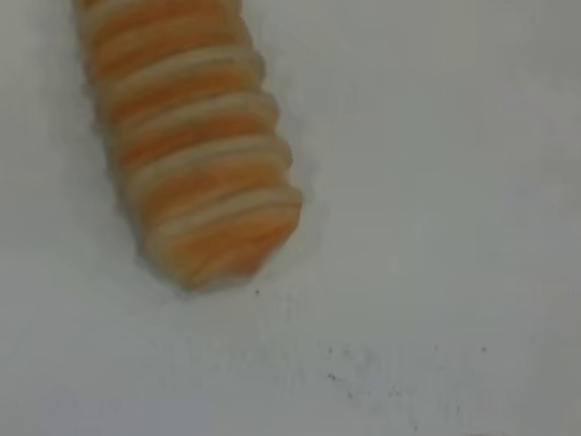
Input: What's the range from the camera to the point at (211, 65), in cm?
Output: The camera is 34.6 cm from the point at (211, 65).
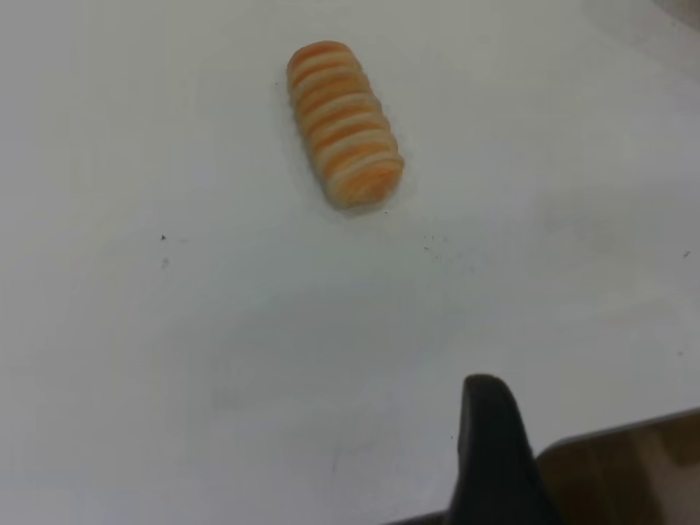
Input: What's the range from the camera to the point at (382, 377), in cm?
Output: The camera is 40.1 cm from the point at (382, 377).
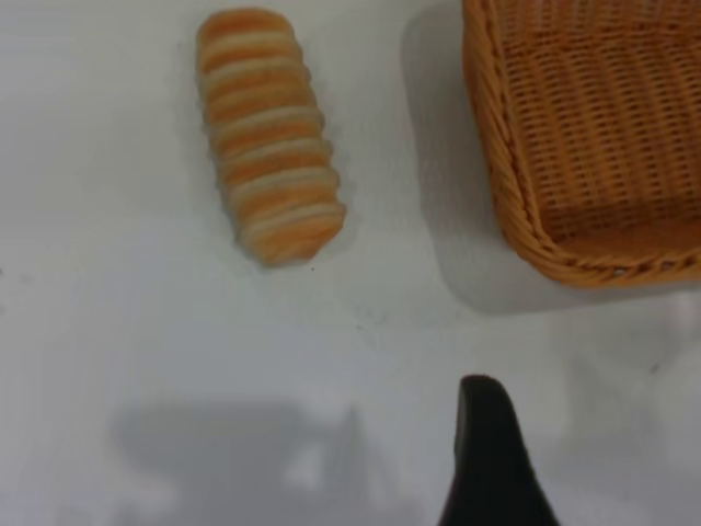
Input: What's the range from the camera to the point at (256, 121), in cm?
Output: The camera is 31.3 cm from the point at (256, 121).
